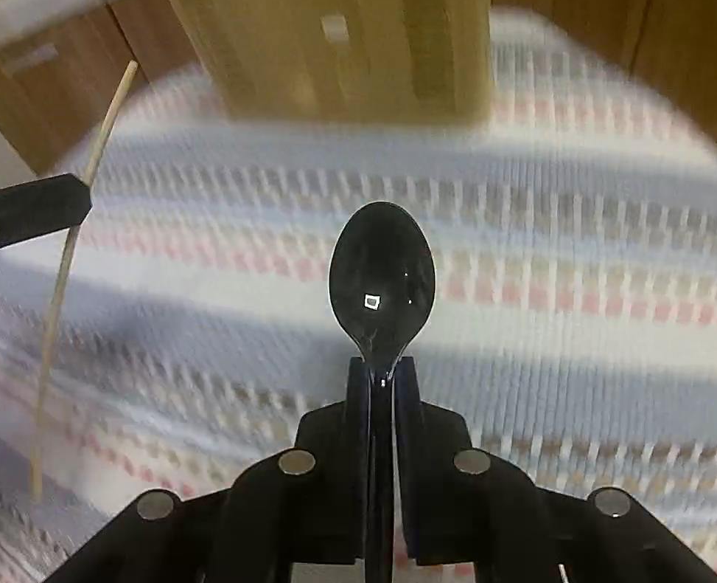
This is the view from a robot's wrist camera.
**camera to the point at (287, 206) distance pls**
Around 25.3 centimetres

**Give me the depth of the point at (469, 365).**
Around 19.4 centimetres

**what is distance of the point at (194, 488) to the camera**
Around 19.1 centimetres

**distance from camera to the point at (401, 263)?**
Around 13.7 centimetres

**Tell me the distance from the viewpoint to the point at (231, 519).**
Around 6.6 centimetres

